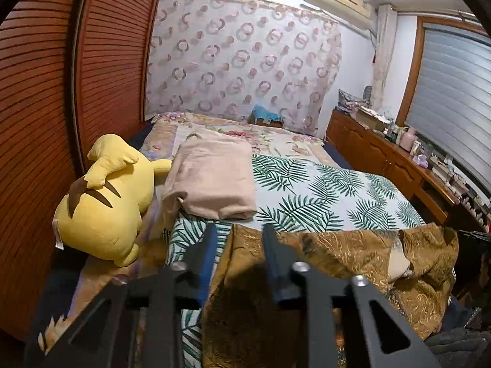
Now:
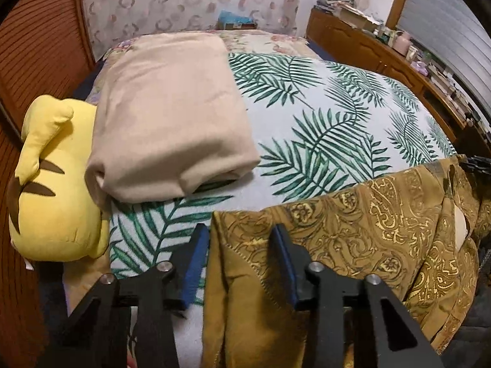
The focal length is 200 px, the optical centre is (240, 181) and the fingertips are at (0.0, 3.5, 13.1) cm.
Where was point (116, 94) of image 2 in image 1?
[188, 163]
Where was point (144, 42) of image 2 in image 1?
[203, 133]
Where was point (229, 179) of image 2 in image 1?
[241, 218]
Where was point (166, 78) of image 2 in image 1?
[217, 163]
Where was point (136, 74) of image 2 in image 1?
[200, 155]
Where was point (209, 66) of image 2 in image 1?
[240, 162]
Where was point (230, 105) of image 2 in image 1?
[247, 185]
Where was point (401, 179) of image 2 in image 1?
[343, 234]
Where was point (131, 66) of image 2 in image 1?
[197, 149]
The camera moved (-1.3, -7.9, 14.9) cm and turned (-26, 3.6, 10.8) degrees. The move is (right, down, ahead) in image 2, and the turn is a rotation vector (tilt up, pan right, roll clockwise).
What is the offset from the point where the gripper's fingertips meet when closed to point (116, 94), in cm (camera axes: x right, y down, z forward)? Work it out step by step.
Match in image 1: (188, 163)
Lens distortion: too large to triangulate
Estimated depth ≈ 16.2 cm
Right of the camera ≈ -12.7 cm
Down from the camera ≈ -9.0 cm
From the fingertips = (right, down, depth) - fingertips = (-12.7, -9.0, 16.2) - (0.0, 3.5, 13.1) = (-12.7, -12.5, 3.1) cm
Between the fingers? no
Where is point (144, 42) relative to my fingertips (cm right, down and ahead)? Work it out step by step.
Match in image 1: (203, 133)
Lens distortion: too large to triangulate
Estimated depth ≈ 19.9 cm
Right of the camera ≈ -13.1 cm
Down from the camera ≈ -18.9 cm
From the fingertips = (right, down, depth) - fingertips = (-13.1, -18.9, 19.9) - (0.0, 3.5, 13.1) = (-13.1, -22.4, 6.8) cm
Between the fingers? no
